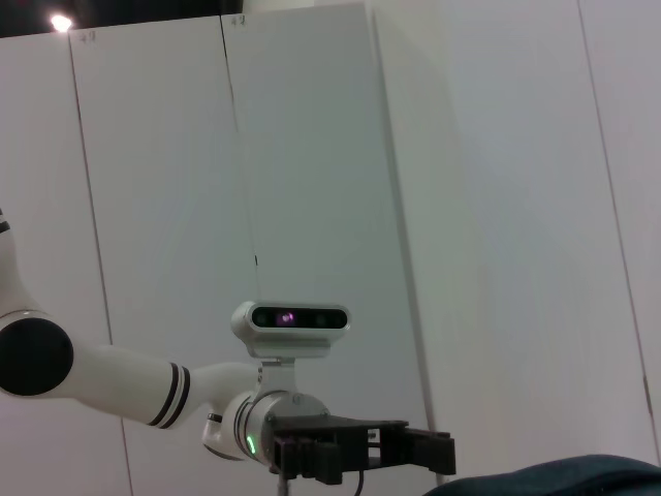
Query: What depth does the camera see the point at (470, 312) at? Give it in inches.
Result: In camera coordinates, the point at (470, 312) has a depth of 42.5 in.
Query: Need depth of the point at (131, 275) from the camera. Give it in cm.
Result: The camera sees the point at (131, 275) at a depth of 146.9 cm.
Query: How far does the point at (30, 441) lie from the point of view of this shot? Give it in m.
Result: The estimated depth of the point at (30, 441) from the camera is 1.472 m.
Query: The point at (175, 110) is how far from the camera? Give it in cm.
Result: From where the picture was taken, the point at (175, 110) is about 148.0 cm away.
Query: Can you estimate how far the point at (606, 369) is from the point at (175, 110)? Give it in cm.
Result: A string stretched from the point at (175, 110) to the point at (606, 369) would measure 111.1 cm.
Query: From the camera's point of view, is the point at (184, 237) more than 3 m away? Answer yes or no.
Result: no
